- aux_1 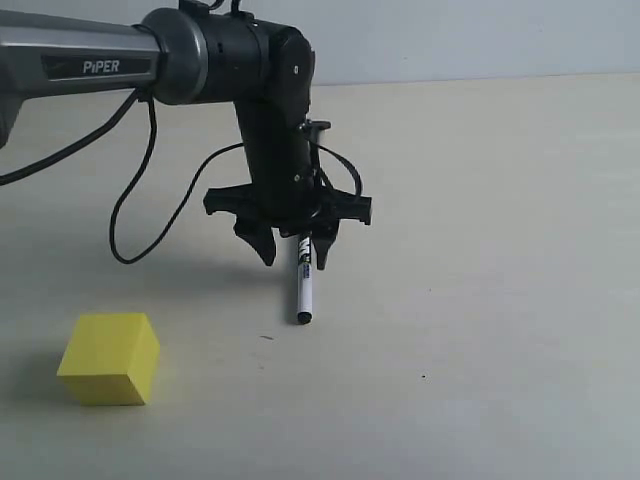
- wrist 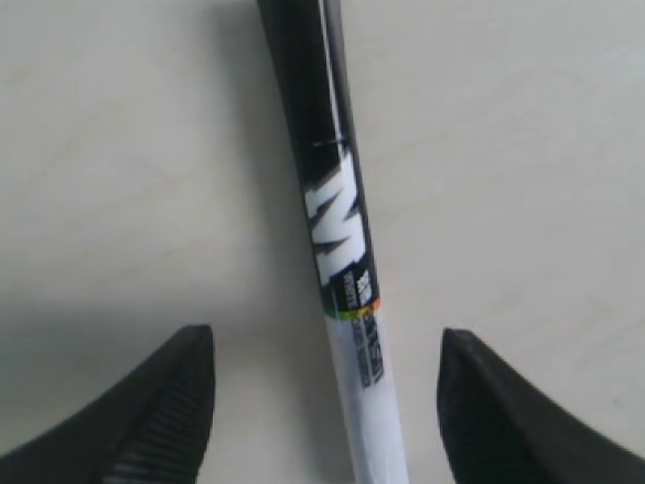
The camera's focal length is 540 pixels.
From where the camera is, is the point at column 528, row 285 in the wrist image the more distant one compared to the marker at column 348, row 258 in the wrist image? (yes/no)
yes
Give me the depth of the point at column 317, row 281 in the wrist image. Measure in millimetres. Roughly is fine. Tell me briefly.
145 mm, roughly.
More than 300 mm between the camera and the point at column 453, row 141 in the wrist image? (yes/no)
no
